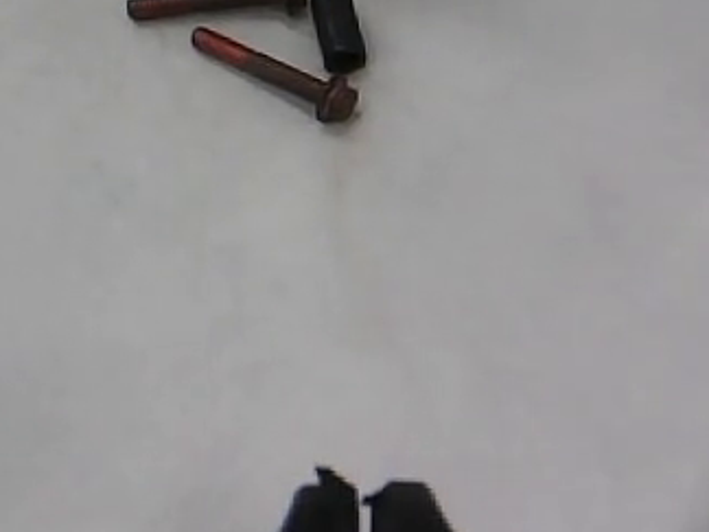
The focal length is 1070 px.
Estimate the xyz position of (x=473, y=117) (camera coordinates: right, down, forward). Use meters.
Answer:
(0.048, -0.060, 0.424)

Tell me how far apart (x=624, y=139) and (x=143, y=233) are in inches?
7.52

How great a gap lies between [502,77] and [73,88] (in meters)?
0.174

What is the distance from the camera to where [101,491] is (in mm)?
360

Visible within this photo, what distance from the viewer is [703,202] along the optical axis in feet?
1.340

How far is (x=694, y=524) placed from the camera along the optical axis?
1.172 feet

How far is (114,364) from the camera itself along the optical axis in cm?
37.9

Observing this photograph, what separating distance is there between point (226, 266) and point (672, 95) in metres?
0.192

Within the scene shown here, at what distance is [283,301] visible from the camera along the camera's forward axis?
0.390 meters

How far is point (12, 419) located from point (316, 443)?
0.105m

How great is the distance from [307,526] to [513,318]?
0.292 meters

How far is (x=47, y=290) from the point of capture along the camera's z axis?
39.1 centimetres

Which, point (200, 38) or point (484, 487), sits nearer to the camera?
point (484, 487)

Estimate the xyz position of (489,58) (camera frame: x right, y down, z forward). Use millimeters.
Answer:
(56, -86, 437)

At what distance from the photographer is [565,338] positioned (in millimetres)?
385

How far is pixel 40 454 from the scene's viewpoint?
0.365 metres

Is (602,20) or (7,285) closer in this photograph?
(7,285)

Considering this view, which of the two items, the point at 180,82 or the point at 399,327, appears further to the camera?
the point at 180,82

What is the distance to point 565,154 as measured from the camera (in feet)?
1.368

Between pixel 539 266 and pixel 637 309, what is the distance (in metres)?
0.039

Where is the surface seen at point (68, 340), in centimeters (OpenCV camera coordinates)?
(-10.2, 2.6, 38.2)
